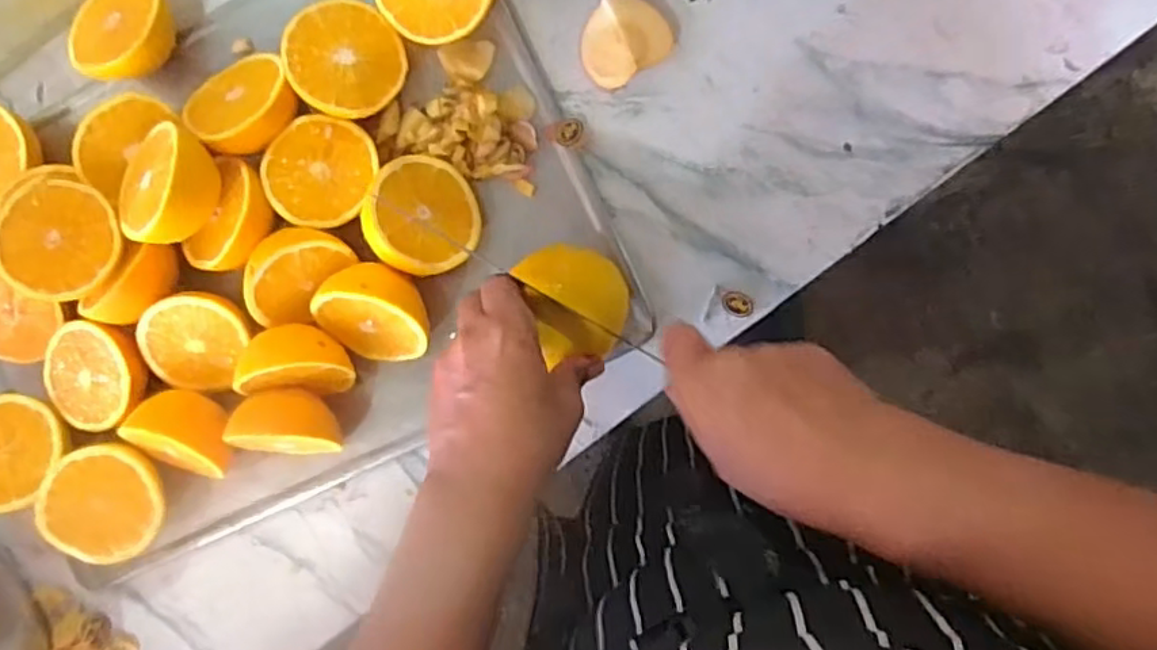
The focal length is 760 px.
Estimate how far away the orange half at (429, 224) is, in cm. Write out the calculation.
Opposite edges: (359, 214), (482, 214)
True size ≈ 7.8 cm
Size in the image = 482 − 359 = 123 px
Distance = focal length × true size ÷ size in the image = 760 × 7.8 ÷ 123 = 48.2 cm
